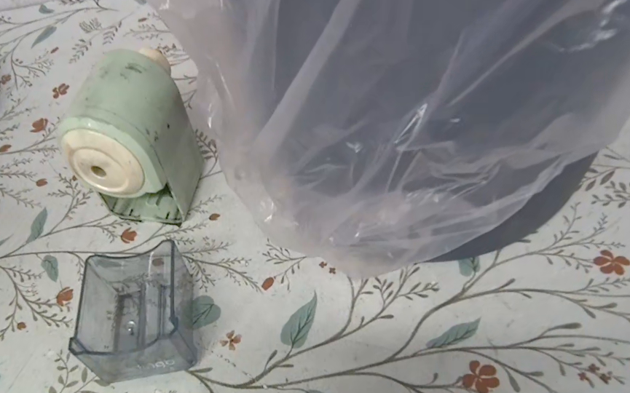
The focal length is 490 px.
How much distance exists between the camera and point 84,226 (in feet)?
1.057

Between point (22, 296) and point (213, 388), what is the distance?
0.148m

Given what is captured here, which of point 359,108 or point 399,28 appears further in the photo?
point 359,108

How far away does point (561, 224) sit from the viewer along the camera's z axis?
28.8 cm

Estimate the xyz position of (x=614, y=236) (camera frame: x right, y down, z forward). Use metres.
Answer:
(0.155, 0.022, 0.281)

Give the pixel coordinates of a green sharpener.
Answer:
(135, 136)

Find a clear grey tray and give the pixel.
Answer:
[135, 318]

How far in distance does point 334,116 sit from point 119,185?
0.141 metres

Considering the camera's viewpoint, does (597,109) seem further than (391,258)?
No

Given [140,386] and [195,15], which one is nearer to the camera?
[195,15]

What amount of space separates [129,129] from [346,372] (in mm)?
162

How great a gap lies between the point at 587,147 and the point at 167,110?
0.666ft

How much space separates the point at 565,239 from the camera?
0.282 metres

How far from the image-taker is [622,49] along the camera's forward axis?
5.97 inches

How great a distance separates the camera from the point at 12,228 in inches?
12.91

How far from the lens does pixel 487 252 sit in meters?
0.280

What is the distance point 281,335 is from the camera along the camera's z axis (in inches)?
10.22

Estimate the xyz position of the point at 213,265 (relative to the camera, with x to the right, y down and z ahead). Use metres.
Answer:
(-0.064, 0.040, 0.294)

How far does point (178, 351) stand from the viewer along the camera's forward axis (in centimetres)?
23.6
